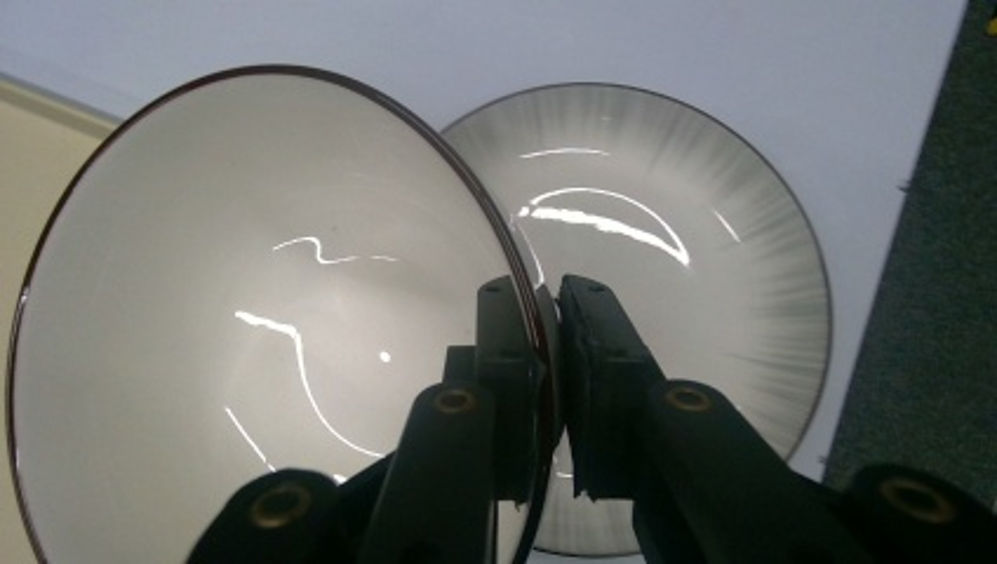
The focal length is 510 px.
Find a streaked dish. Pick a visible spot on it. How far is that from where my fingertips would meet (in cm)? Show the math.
Where the fingertips would meet: at (538, 311), depth ~ 11.2 cm
Streaked dish: at (692, 292), depth ~ 21.5 cm
Ahead = object depth - fingertip depth = 21.5 - 11.2 = 10.3 cm
Right of the fingertips ~ 7.3 cm
Down from the fingertips ~ -0.2 cm
Distance = sqrt(ahead**2 + right**2 + down**2) = sqrt(10.3**2 + 7.3**2 + (-0.2)**2) = 12.6 cm
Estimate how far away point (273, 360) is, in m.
0.17
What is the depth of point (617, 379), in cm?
7.4
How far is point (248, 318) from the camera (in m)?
0.17
